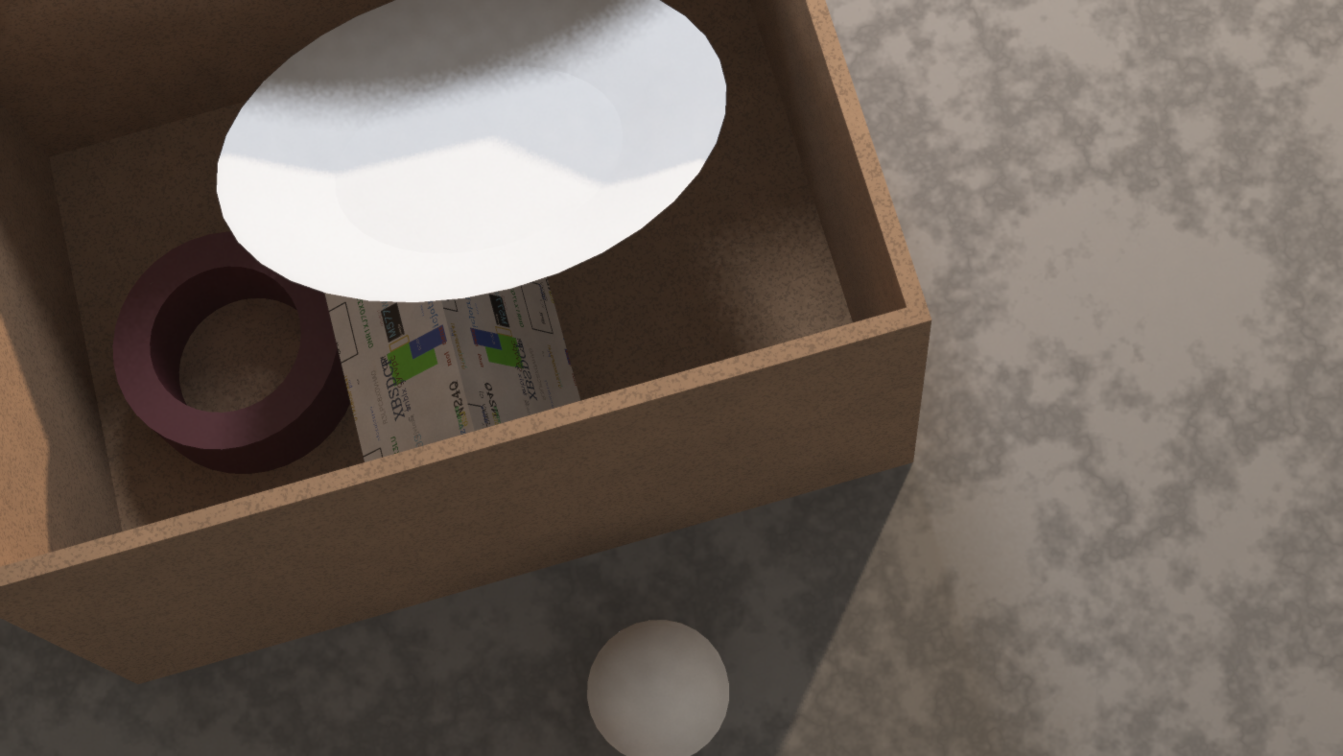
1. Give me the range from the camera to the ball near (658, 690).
94.4 cm
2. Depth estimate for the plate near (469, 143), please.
95.2 cm
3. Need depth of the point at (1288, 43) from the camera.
108.5 cm
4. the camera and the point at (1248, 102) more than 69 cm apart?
yes
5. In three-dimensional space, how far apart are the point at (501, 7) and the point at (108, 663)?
36.3 cm
